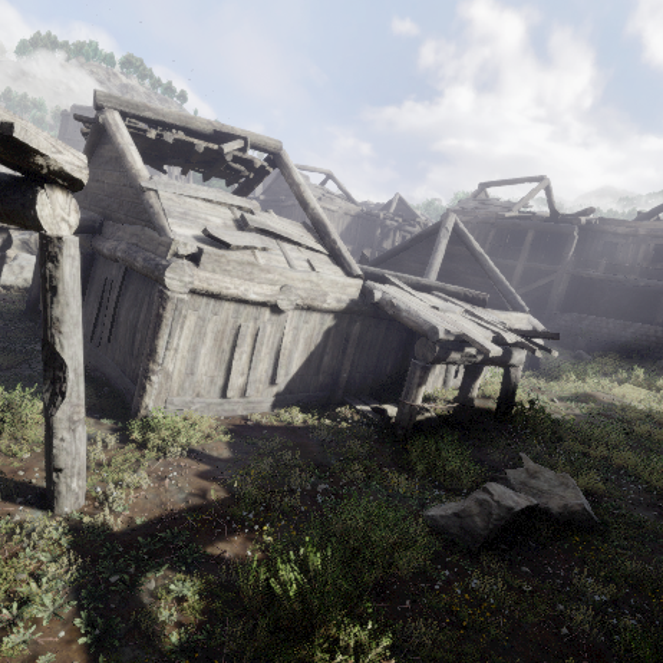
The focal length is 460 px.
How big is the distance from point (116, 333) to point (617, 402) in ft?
52.4

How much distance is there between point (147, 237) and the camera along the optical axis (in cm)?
890

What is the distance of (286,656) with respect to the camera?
381cm

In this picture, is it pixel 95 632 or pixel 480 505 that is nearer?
pixel 95 632

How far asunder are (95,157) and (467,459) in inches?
452

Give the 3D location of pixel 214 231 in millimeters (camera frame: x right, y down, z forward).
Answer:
(-2303, -1925, 8832)

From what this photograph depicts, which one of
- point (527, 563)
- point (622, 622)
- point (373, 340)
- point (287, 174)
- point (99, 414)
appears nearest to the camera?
point (622, 622)

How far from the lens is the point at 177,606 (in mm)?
4383

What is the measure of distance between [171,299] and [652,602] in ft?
27.2

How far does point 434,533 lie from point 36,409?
690 centimetres

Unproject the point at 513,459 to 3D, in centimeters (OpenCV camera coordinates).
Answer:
(392, 283, 1035)

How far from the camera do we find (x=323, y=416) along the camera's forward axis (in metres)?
10.4

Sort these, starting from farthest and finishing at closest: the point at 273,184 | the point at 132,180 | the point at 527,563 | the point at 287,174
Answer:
the point at 273,184, the point at 287,174, the point at 132,180, the point at 527,563

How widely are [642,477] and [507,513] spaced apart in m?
5.17

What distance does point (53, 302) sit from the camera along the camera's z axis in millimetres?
4895

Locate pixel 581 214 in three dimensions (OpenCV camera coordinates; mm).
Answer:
(14339, -6717, 28633)

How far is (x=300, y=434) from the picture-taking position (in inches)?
369

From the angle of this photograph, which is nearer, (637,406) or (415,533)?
(415,533)

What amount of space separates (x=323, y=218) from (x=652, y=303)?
2211 cm

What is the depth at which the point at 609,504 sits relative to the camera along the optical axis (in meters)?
8.54

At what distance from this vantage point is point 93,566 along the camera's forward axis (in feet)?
15.2

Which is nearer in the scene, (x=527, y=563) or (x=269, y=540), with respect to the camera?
(x=269, y=540)

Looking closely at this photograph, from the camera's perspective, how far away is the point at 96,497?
5.79 meters
